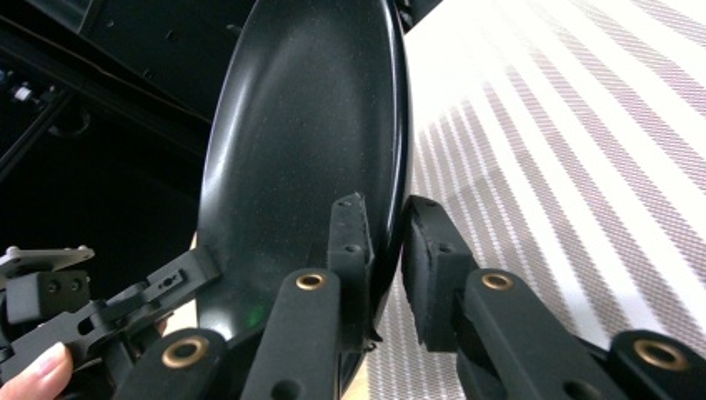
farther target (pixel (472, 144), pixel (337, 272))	Pixel (472, 144)
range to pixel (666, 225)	181 mm
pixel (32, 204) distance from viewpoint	1325 mm
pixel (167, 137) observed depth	1642 mm
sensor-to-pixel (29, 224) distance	1299 mm
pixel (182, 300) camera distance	224 mm
